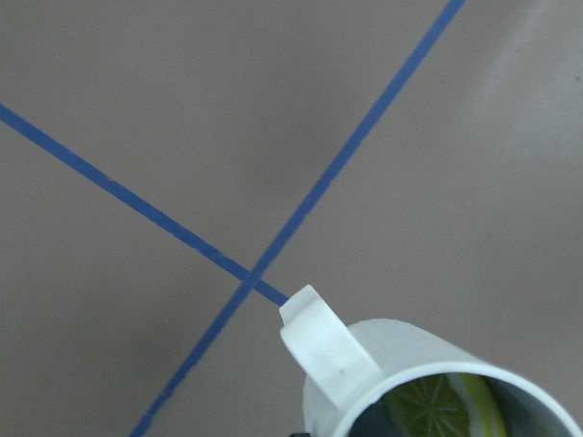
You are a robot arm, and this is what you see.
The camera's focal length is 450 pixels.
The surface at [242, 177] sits 344 mm from the camera.
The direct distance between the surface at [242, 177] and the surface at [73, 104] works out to 132 mm.
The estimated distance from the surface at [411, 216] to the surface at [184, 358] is 215 mm.
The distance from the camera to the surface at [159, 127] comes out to 331 mm.
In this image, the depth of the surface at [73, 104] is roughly 321 mm.
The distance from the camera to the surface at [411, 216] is 365 mm.
